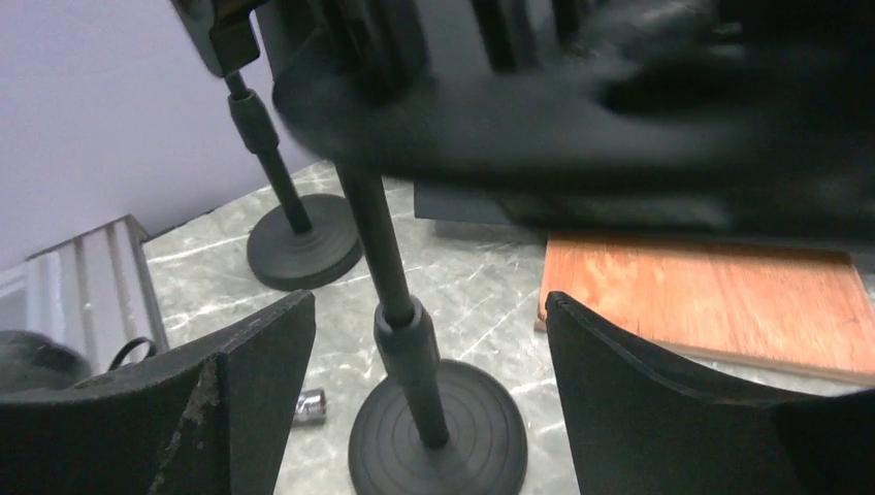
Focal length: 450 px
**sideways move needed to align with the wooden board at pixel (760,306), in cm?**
Right by 22.5 centimeters

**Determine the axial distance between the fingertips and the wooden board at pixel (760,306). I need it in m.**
0.086 meters

